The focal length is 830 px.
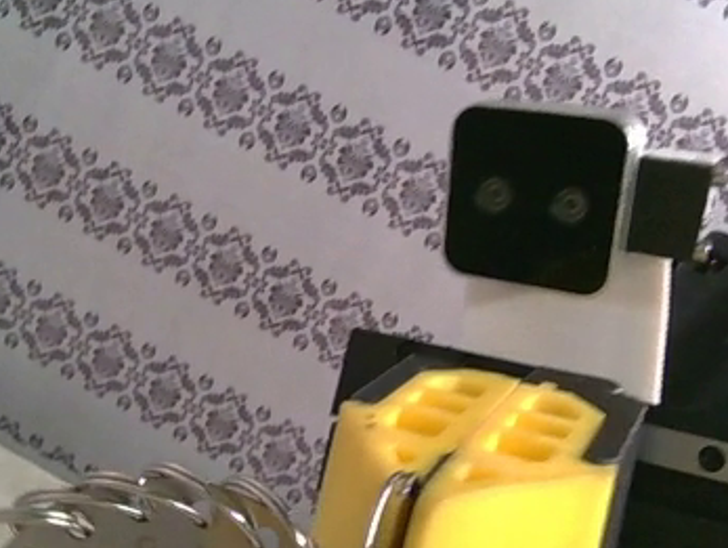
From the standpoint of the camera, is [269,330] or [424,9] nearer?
[424,9]

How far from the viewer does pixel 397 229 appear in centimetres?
70.1

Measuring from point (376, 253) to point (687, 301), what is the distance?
0.461 metres

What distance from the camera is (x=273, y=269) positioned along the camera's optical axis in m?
0.722

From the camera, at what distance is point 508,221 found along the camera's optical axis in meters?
0.195

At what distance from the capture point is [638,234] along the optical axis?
0.623 feet

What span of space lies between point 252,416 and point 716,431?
594 millimetres

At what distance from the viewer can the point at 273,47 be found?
694 millimetres

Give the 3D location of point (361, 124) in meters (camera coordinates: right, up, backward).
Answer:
(-0.001, 0.123, -0.693)

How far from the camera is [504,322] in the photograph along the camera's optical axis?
20.7 cm

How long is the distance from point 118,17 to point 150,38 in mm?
32

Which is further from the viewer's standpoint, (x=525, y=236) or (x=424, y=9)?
(x=424, y=9)

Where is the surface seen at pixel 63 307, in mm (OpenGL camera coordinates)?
(-272, -31, -755)

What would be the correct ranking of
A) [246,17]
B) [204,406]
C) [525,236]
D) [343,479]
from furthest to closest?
[204,406] → [246,17] → [525,236] → [343,479]

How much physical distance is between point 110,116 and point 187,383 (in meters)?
0.243

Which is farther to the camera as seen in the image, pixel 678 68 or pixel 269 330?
pixel 269 330

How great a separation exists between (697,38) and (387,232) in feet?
0.947

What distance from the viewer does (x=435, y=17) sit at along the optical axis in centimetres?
67.2

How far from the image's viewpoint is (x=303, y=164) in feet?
2.312

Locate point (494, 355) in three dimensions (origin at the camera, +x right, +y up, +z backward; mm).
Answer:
(33, -21, -210)

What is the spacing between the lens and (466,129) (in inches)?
7.67

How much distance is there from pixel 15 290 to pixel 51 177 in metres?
0.111

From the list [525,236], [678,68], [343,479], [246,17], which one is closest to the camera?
[343,479]
